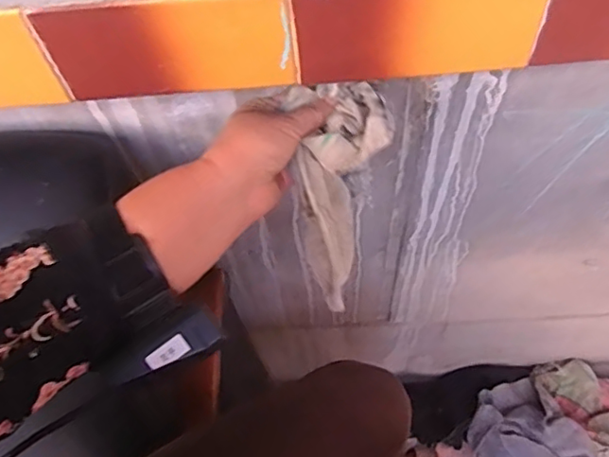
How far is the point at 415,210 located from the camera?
651 mm

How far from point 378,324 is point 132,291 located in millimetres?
677

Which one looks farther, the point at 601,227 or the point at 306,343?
the point at 306,343

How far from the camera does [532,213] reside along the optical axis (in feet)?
2.171

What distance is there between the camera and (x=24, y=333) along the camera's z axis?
0.318 metres

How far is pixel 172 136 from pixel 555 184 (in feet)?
1.315

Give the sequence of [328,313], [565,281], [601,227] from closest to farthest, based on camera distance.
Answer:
[601,227] → [565,281] → [328,313]

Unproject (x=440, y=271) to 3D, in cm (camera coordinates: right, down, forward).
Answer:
(18.8, 5.7, 79.3)

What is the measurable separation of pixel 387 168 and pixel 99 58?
298 millimetres

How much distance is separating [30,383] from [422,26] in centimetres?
30.8

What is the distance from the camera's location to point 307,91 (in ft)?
1.429

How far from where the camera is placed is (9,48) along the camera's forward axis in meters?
0.344

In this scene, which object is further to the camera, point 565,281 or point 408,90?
point 565,281

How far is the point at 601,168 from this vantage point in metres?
0.591

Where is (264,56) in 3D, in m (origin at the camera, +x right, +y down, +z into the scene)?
(-0.025, -0.109, 0.359)

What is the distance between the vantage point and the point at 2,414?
0.326 meters

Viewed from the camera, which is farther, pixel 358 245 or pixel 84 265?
pixel 358 245

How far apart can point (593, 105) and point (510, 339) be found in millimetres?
626

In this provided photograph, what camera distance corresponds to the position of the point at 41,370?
0.329 meters

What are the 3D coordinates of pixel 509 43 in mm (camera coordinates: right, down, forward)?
(130, -117, 356)

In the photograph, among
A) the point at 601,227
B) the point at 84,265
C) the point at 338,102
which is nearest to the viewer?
the point at 84,265

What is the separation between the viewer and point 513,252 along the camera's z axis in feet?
2.482

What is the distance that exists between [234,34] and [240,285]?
502 mm
